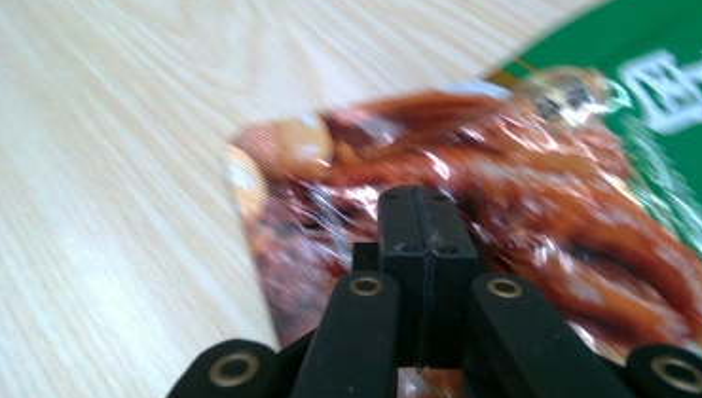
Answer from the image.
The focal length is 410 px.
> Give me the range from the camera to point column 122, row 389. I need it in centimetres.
10.5 centimetres.
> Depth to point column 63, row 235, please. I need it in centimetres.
12.2 centimetres.
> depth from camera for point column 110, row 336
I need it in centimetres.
11.0 centimetres.
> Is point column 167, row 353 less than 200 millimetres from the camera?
Yes.
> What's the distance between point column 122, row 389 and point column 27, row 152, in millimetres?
83 millimetres.
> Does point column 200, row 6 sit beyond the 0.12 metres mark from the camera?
Yes.
